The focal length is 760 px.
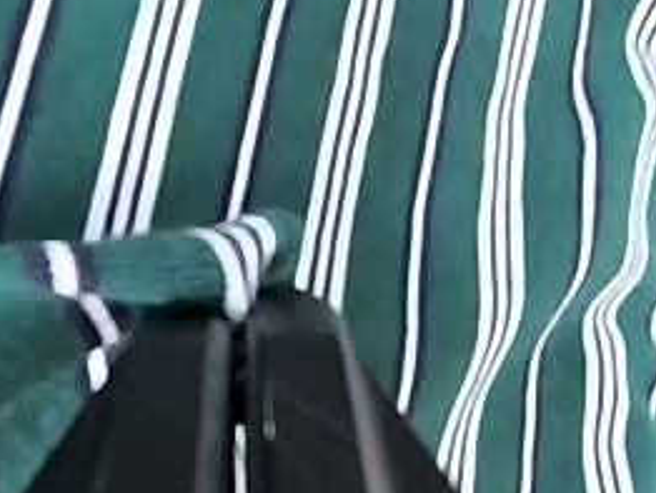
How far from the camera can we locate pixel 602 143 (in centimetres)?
18.2

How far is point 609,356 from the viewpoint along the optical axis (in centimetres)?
18.0

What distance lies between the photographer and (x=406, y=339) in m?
0.15

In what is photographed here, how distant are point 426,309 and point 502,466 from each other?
1.41 inches

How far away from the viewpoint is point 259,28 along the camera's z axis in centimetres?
13.7

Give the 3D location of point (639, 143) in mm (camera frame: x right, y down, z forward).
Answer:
(69, -23, 190)

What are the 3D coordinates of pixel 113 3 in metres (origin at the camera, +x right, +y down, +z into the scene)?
(-0.035, -0.040, 0.121)

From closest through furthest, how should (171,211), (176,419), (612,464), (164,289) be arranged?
1. (176,419)
2. (164,289)
3. (171,211)
4. (612,464)

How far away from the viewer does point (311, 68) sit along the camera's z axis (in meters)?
0.14

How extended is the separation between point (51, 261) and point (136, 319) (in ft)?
0.05

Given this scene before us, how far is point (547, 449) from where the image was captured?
167 millimetres

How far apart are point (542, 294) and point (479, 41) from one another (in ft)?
0.17

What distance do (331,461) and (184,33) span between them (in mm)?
86

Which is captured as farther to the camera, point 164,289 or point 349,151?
point 349,151

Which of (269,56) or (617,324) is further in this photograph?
(617,324)

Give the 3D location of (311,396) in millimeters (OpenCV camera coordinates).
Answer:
(-2, 14, 73)

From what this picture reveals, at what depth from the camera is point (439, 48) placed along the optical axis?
160 mm

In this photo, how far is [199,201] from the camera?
126 millimetres

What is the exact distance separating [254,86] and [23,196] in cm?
4.7

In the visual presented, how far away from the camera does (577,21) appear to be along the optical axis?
0.601 ft

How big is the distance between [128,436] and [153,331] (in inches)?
0.75

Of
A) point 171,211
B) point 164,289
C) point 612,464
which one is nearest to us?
point 164,289

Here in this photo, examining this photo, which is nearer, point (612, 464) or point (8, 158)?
point (8, 158)
